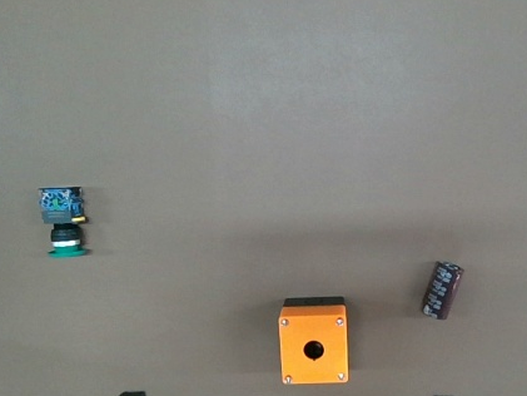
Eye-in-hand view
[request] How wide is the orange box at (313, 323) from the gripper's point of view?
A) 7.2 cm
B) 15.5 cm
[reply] A) 7.2 cm
